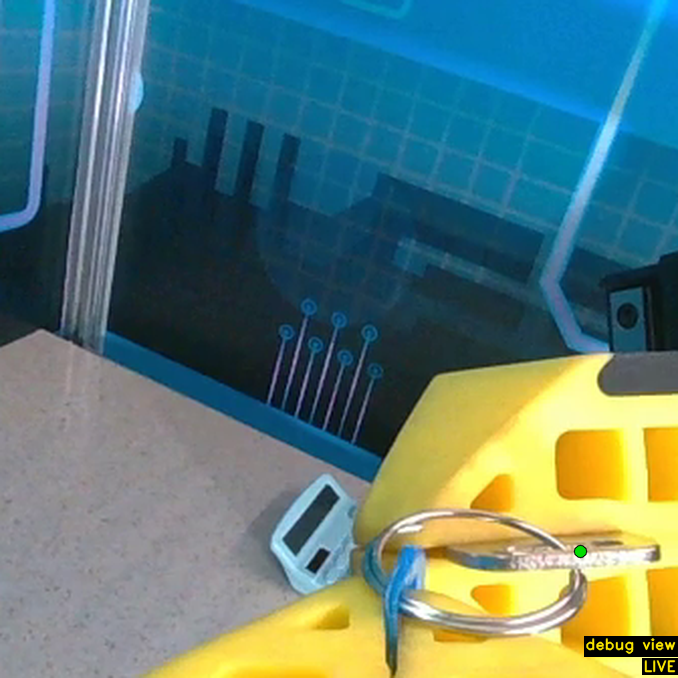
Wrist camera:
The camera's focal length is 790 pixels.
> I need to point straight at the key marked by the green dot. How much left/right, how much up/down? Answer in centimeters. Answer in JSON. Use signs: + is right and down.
{"right_cm": 2.3, "down_cm": -0.5}
